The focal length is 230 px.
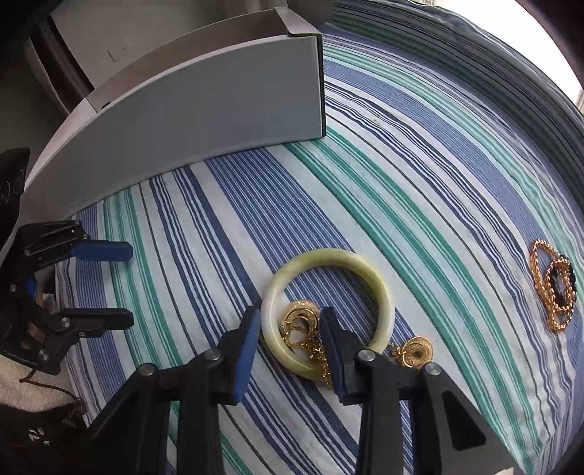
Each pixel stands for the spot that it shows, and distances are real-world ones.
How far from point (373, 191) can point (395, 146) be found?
0.211ft

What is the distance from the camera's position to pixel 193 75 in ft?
0.366

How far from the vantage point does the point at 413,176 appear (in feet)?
0.538

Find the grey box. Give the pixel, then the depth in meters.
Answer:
[204, 110], 0.142 meters

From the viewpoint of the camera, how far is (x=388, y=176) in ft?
0.545

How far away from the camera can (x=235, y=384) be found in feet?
0.204

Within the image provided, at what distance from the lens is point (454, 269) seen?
13.2 cm

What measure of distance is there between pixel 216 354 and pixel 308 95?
178 mm

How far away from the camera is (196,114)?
0.143 metres

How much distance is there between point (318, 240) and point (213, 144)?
127mm

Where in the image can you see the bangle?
(380, 289)

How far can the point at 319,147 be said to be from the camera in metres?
0.185

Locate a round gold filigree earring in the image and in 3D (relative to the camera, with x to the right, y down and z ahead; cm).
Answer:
(301, 316), at (0.6, 3.6, 12.2)

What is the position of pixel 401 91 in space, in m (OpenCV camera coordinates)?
(0.148, -0.215, 0.215)

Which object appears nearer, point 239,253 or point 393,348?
point 393,348

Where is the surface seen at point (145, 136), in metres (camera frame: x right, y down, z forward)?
(-0.125, -0.099, 0.144)

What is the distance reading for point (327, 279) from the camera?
0.441 ft

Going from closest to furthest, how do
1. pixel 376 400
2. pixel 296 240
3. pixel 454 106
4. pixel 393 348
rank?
1. pixel 376 400
2. pixel 393 348
3. pixel 296 240
4. pixel 454 106

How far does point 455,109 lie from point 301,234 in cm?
28.5

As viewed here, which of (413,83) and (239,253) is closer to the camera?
(239,253)
